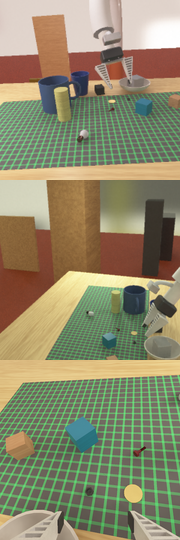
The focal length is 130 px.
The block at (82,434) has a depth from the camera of 19.3cm.
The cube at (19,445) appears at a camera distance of 21.1cm.
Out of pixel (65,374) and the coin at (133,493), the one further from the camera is pixel (65,374).
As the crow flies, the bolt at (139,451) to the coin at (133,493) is 6.0cm.
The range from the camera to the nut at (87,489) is 18.2cm.
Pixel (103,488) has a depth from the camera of 18.1cm.
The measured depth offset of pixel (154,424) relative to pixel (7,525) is 6.6cm.
